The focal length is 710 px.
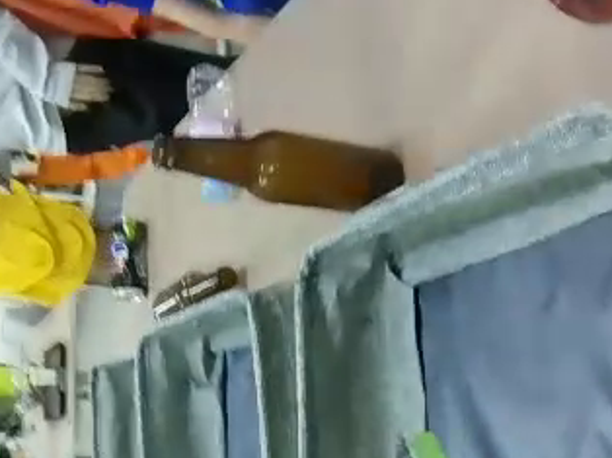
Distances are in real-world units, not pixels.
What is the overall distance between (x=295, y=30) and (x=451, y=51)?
263 mm

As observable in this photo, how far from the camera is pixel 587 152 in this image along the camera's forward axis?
324 mm

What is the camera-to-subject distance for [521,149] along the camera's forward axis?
0.339 metres

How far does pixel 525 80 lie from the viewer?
43.9 cm

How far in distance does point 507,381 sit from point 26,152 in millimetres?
1352

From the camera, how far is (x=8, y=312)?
5388 mm

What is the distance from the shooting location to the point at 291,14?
735 mm

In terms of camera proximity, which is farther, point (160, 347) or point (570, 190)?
point (160, 347)

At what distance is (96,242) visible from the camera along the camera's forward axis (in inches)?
105.48

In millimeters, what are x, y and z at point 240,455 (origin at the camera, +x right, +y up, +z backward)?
(-65, -238, -718)

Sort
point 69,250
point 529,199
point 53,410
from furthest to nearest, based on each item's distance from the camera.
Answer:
point 69,250, point 53,410, point 529,199

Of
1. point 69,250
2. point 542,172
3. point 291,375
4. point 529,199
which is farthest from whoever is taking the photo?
point 69,250

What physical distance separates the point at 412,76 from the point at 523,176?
211mm

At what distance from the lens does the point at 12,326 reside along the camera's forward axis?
566.1 cm

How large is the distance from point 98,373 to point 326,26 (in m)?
0.648

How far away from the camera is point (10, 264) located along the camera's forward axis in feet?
8.143

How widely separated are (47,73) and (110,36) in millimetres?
163

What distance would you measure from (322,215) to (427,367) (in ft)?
0.688

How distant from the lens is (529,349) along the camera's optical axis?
15.98 inches

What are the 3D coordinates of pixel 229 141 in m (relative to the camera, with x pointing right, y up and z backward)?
(-0.054, 0.062, -0.497)

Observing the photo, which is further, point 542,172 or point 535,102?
point 535,102

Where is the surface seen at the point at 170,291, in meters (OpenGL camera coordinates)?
(-0.173, -0.080, -0.891)

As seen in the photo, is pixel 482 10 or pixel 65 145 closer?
pixel 482 10
